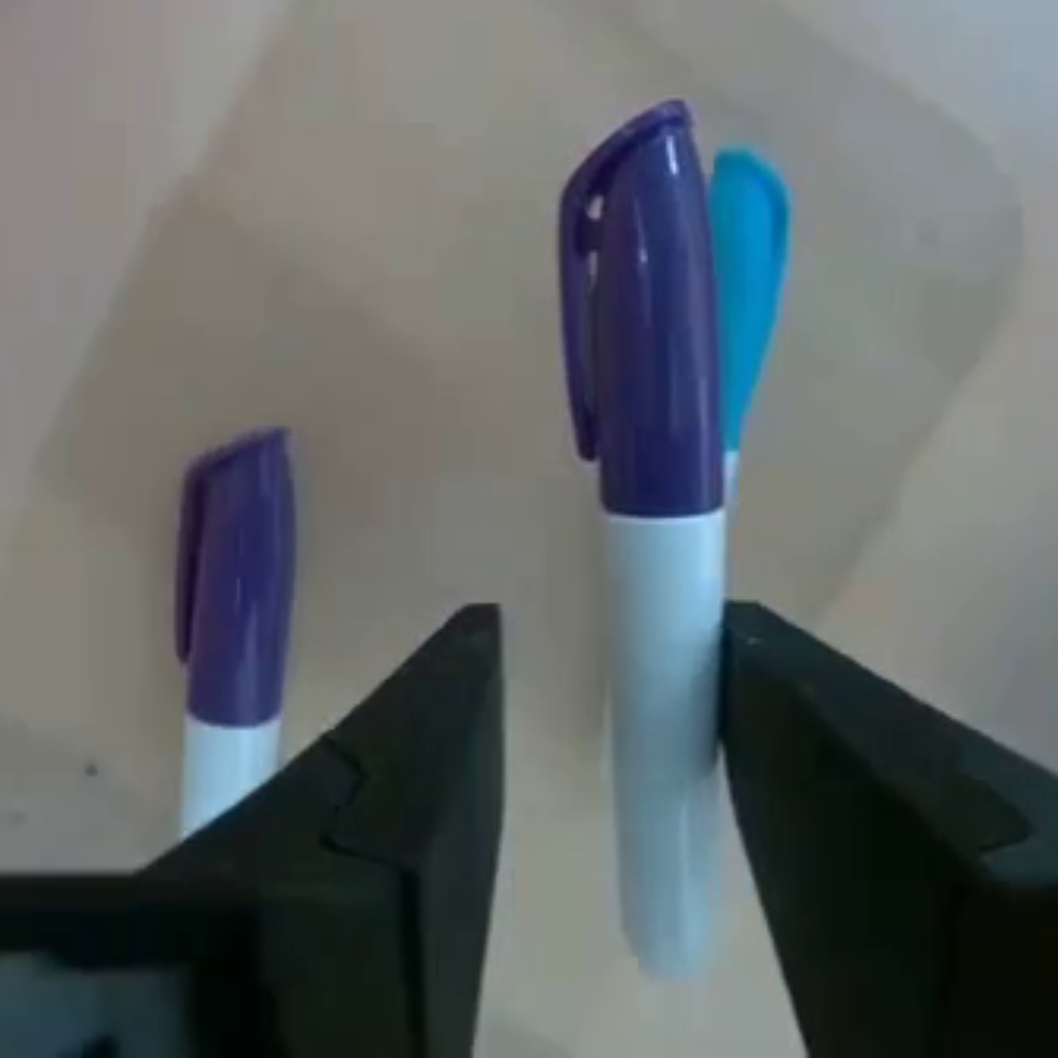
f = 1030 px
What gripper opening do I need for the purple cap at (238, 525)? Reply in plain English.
The width across the purple cap at (238, 525) works out to 0.6 inches.
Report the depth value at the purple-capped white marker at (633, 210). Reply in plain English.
In this image, the depth of the purple-capped white marker at (633, 210) is roughly 3.8 inches.
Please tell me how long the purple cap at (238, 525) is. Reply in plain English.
The overall length of the purple cap at (238, 525) works out to 1.5 inches.
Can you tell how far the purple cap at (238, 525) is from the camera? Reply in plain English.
Along the camera's viewing axis, the purple cap at (238, 525) is 5.3 inches out.
